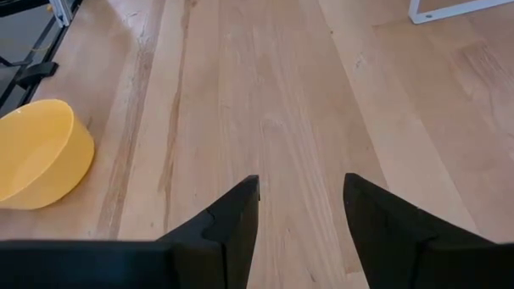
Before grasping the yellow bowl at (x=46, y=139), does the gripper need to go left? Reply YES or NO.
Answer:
YES
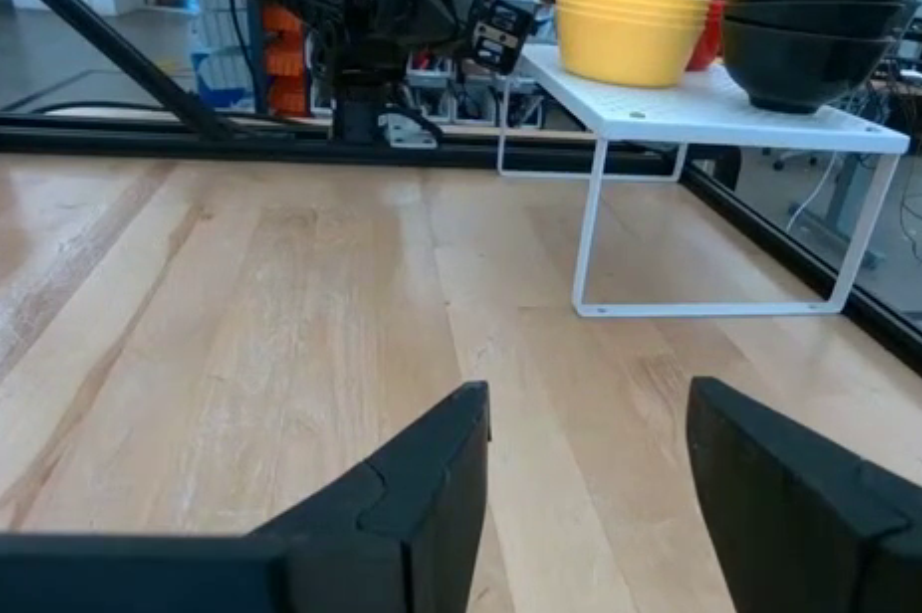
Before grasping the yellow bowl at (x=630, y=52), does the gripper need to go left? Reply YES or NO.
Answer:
NO
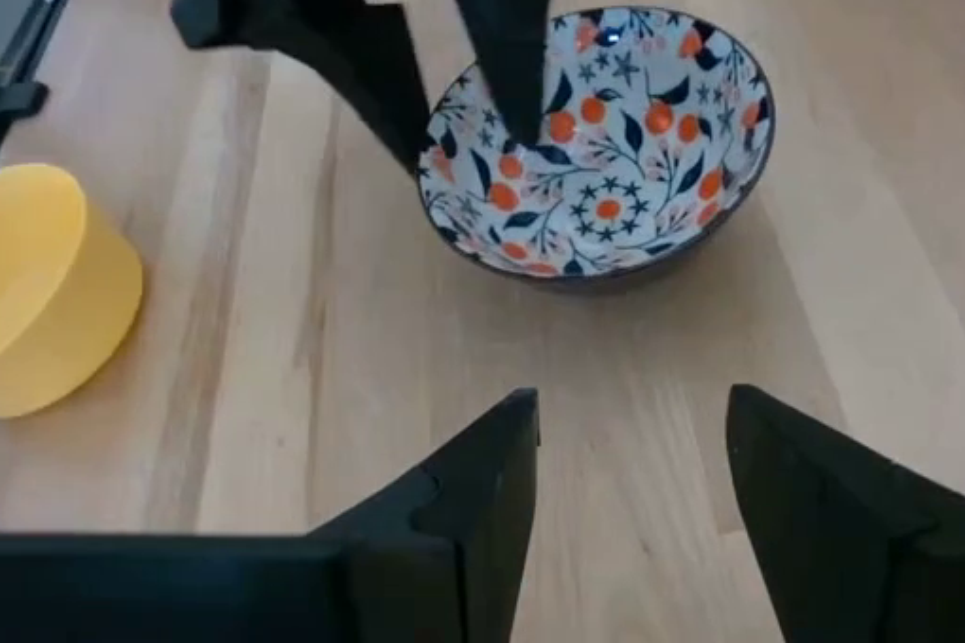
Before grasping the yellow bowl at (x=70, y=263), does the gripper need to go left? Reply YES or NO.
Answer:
YES
